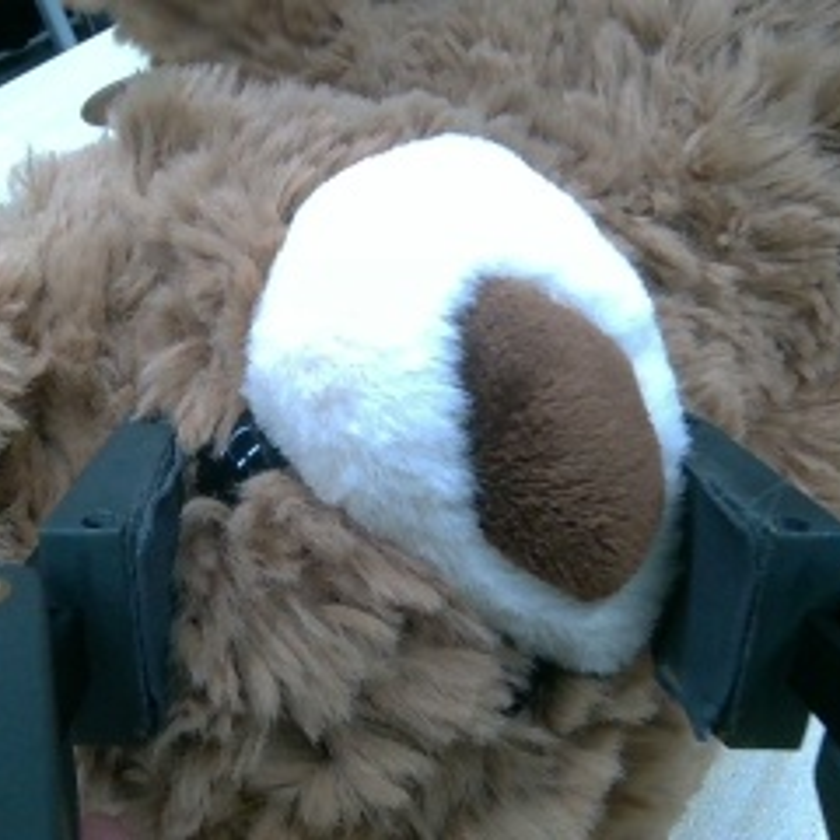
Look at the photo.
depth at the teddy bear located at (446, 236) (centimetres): 8
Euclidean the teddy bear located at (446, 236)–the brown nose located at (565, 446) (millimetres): 27
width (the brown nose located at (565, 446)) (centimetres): 2
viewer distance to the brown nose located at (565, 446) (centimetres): 8
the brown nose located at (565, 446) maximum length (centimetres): 3
